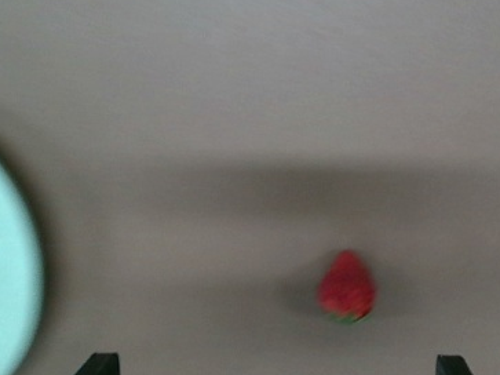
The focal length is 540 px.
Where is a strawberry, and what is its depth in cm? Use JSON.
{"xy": [346, 290], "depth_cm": 28.2}
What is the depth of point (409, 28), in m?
0.28
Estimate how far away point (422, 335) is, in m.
0.31
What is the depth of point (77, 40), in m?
0.28
